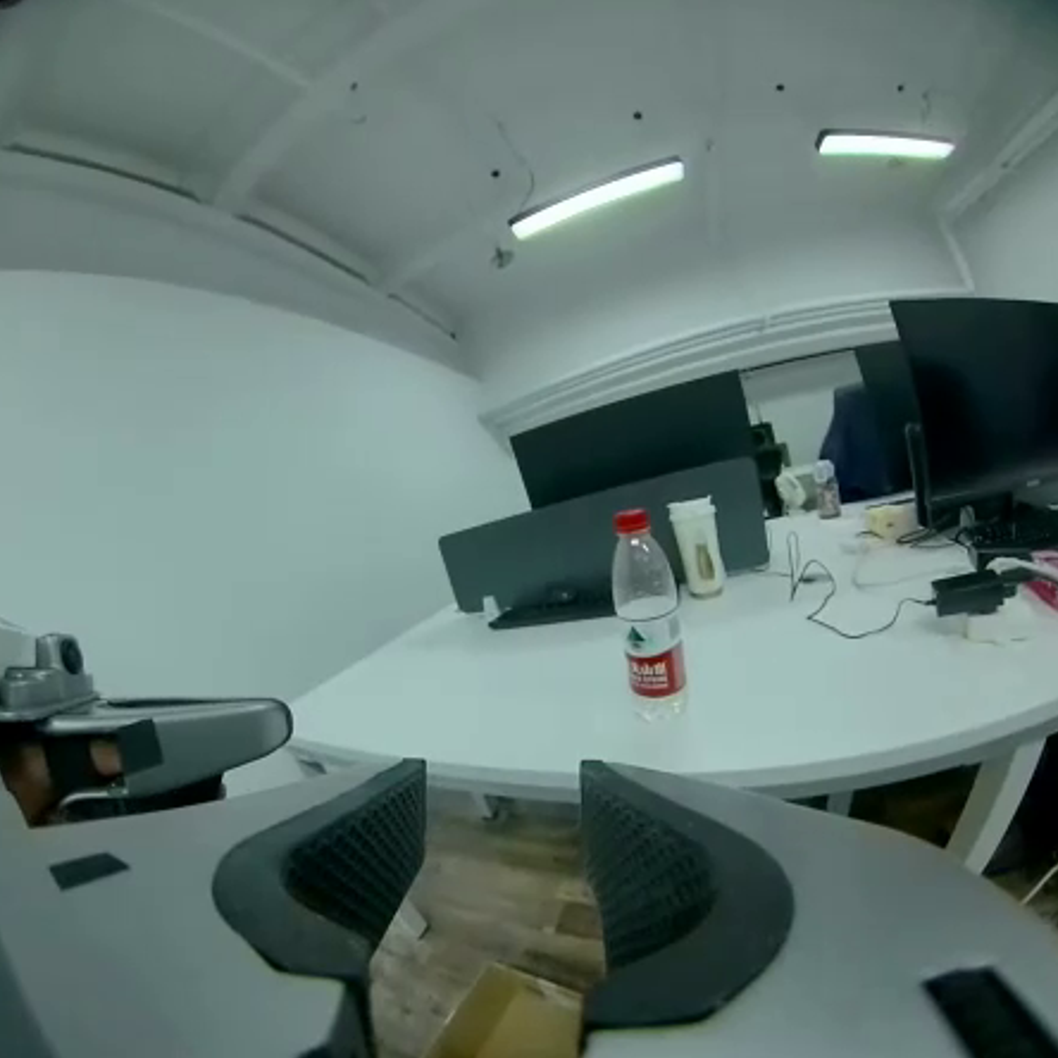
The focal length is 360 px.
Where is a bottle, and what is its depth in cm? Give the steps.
Pixel: (646, 601)
Edge pixels: (620, 618), (676, 608)
Size in the image = √((676 − 620)² + (618 − 608)²) = 57 px
Real size ≈ 5.6 cm
Depth = focal length × real size / size in the image = 360 × 5.6 / 57 = 35.4 cm
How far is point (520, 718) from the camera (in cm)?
46.5
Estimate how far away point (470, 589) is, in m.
1.019
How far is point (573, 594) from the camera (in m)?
0.865
